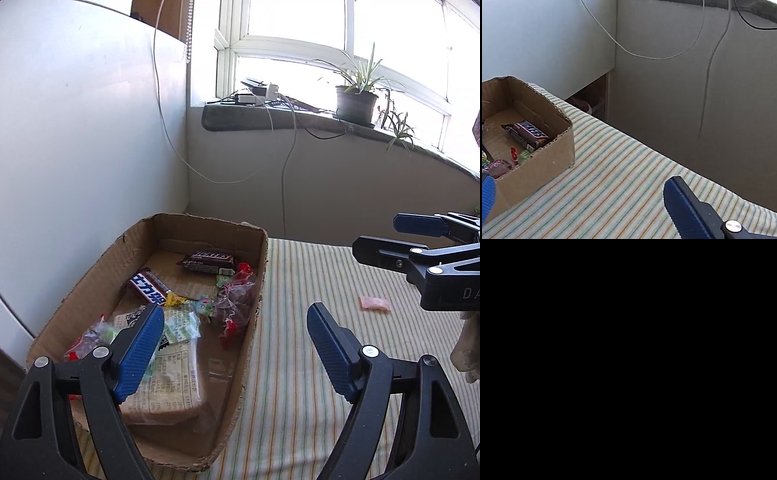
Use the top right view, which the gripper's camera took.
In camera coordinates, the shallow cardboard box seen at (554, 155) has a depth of 22.4 cm.
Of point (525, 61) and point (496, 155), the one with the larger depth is point (525, 61).
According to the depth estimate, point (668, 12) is 52.6 cm from the camera.
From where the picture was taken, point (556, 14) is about 43.2 cm away.
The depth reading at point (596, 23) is 55.8 cm.
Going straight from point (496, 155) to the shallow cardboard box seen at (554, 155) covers 9.2 cm.
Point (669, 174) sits 27.6 cm from the camera.
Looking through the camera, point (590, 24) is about 53.8 cm away.
